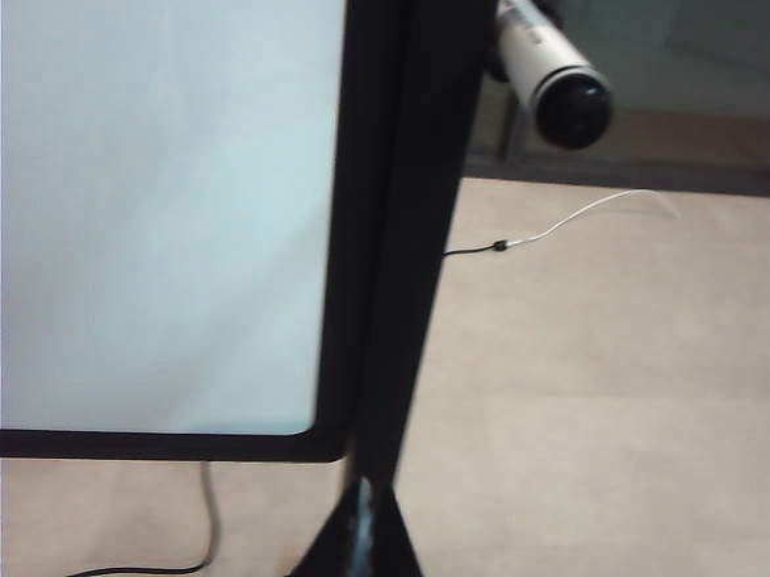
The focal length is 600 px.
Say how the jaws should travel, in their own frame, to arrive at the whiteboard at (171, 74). 0.063 m left, 0.039 m up and 0.102 m forward
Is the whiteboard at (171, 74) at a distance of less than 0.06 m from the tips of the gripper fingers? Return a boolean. False
